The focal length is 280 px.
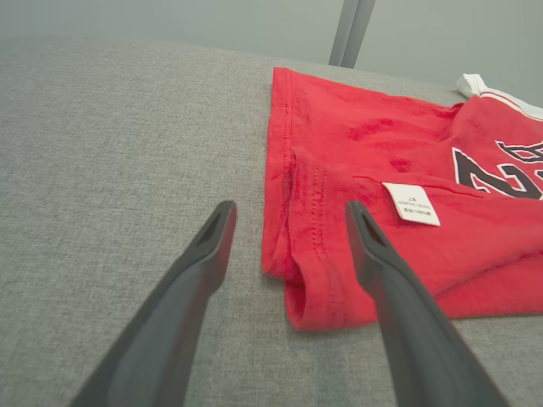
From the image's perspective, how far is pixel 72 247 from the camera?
0.14 meters

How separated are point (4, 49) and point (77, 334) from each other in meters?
0.35

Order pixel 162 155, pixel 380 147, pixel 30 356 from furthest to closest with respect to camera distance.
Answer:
pixel 380 147, pixel 162 155, pixel 30 356

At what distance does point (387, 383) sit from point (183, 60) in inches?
12.84

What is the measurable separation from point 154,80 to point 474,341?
300 millimetres

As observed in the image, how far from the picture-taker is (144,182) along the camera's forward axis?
167 millimetres

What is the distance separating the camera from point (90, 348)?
0.369 ft

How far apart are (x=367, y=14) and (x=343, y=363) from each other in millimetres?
704

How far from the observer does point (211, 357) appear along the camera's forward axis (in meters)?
0.12

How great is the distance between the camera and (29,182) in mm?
158

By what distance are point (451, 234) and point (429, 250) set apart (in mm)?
20

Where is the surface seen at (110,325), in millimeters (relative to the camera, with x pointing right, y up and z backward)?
(-67, -51, -118)

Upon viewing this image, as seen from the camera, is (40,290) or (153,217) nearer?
(40,290)

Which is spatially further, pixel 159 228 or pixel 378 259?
pixel 159 228

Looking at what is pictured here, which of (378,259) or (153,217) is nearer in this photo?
(378,259)

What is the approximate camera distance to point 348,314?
0.12 meters

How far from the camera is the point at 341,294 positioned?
0.399 feet

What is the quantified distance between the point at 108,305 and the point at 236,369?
62 millimetres

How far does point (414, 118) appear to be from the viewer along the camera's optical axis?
24.4 cm

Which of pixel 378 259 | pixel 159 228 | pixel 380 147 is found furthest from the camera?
pixel 380 147

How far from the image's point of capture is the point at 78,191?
0.16m

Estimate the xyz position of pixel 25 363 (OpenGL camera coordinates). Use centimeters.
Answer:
(-9.5, -6.2, -10.7)

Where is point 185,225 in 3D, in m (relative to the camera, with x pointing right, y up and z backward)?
(-0.046, -0.011, -0.152)
